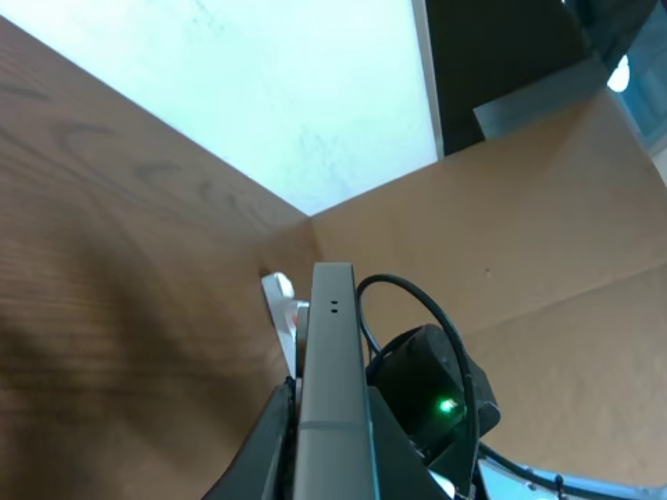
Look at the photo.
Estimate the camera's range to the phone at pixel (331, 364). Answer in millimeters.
85 millimeters
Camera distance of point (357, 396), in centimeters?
7.7 centimeters
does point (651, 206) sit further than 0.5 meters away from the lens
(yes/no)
yes
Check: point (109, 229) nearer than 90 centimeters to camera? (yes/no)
yes
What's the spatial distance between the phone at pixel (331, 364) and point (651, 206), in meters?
1.133 meters
